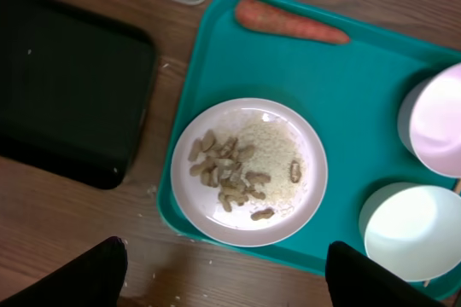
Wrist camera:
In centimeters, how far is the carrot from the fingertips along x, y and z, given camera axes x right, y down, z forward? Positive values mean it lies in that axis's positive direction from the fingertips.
3.4, -17.6, 18.9
